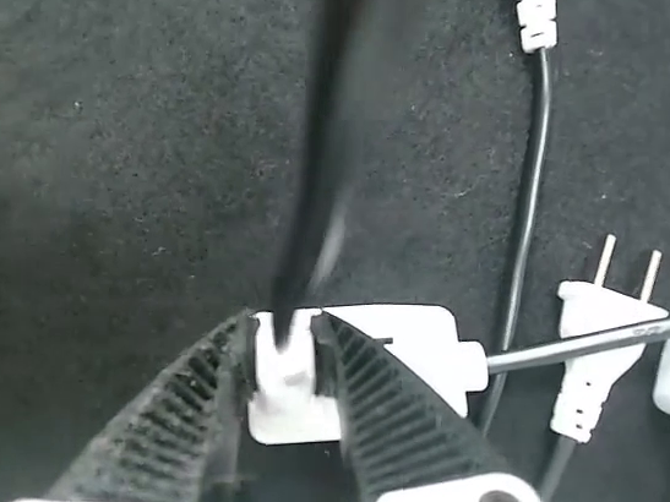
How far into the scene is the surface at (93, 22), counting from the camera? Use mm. Looks like 133 mm.
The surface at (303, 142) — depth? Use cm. About 13.8 cm from the camera.
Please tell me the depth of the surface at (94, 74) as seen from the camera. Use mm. Estimated at 133 mm.
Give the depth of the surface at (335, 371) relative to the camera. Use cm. Roughly 11.2 cm from the viewpoint.
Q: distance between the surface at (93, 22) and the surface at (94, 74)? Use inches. Just about 0.5 in.
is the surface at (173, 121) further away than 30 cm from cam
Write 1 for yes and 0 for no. 0
